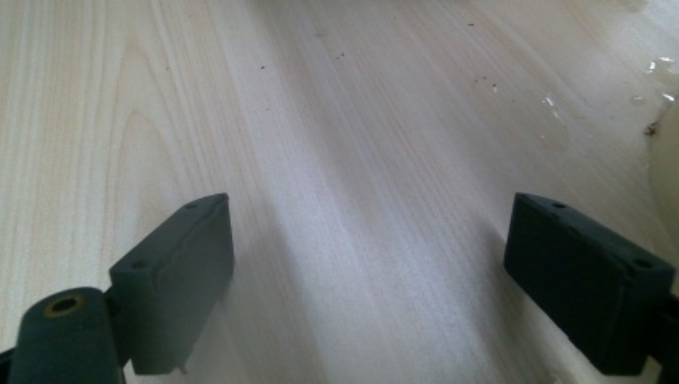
<question>Estimate how far the spot at pixel column 598, row 90 lies from the spot at pixel column 157, row 247 in the physical scene. [millimetres] Roughly is fine.</question>
<answer>161</answer>
<question>Out of the spot at pixel column 474, row 178 and the spot at pixel column 157, row 247, which one is the farther away?</question>
<answer>spot at pixel column 474, row 178</answer>
<question>Say whether the spot at pixel column 506, row 39 sits closer to the lens than the spot at pixel column 20, row 274 does. True or false?</question>
<answer>False.</answer>
